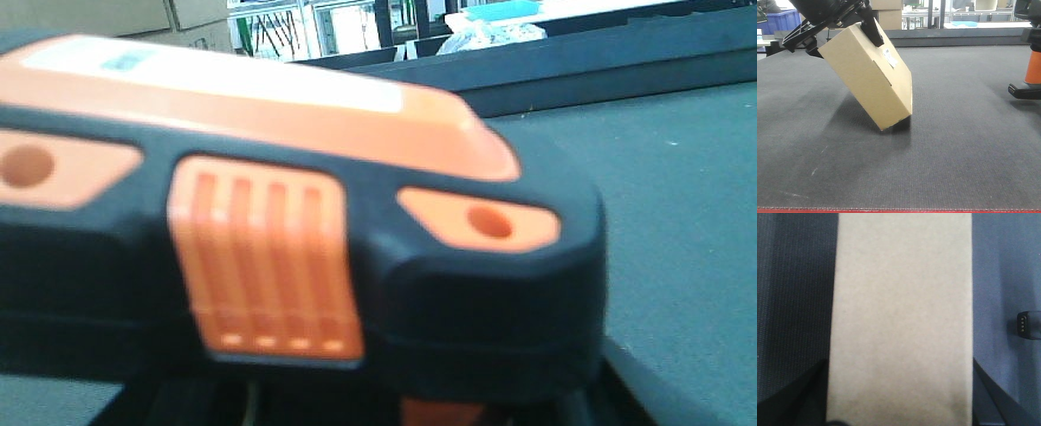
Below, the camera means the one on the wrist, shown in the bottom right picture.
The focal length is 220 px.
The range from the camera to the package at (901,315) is 0.077 m.
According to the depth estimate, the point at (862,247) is 0.082 m from the camera.
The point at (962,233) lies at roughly 0.081 m from the camera.
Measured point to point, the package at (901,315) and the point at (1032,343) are 0.366 m apart.
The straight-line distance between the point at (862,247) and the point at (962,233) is 0.037 m.
